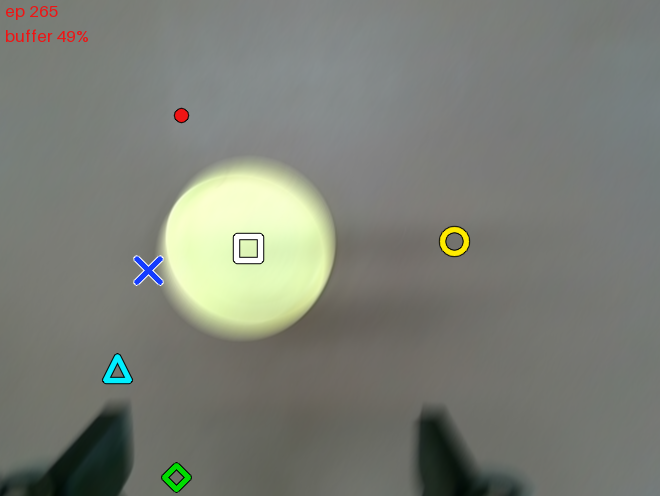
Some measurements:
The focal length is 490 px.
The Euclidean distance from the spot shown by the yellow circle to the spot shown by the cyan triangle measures 42.2 cm.
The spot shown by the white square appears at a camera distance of 54.8 cm.
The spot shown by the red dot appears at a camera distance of 52.1 cm.
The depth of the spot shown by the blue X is 55.1 cm.
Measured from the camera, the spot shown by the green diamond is 59.9 cm away.
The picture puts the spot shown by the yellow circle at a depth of 55.8 cm.
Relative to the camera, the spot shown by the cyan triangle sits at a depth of 57.1 cm.
